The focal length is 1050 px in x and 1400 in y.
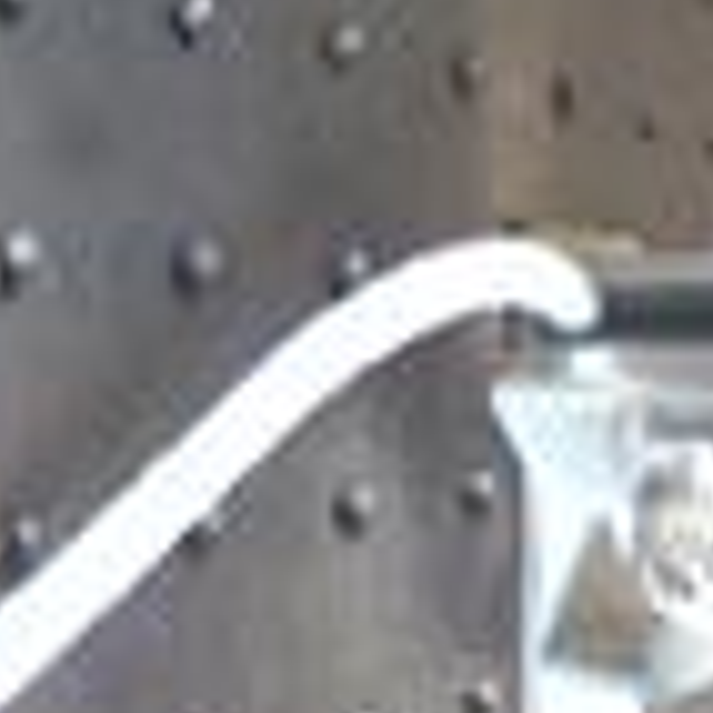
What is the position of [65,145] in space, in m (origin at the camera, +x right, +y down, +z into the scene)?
(-0.034, -0.019, 0.120)

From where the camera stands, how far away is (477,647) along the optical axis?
15.8 cm

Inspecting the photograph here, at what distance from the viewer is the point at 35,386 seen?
11.6cm

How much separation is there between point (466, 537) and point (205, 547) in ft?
0.15

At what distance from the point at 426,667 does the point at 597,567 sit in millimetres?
35

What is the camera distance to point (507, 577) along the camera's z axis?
163 millimetres

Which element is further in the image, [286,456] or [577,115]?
[577,115]

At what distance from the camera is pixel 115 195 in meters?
0.12

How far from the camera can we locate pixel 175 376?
0.13m

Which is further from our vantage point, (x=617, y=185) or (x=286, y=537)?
(x=617, y=185)

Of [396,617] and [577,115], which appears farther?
[577,115]

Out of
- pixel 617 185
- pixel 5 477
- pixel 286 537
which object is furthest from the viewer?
pixel 617 185

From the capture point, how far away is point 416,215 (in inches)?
6.05

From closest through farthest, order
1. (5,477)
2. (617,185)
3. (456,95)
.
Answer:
(5,477) < (456,95) < (617,185)

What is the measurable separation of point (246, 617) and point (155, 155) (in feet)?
0.15

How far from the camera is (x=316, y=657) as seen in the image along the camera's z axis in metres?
0.14

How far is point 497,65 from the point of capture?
0.17 m

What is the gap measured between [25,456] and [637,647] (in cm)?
9.2

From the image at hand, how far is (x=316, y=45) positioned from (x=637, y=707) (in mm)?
101

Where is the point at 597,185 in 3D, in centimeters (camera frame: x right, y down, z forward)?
(4.2, -2.2, 18.0)

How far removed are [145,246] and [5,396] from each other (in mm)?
23

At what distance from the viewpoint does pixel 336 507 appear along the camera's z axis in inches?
5.71

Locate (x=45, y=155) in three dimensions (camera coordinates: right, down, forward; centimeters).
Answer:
(-3.6, -1.8, 11.8)
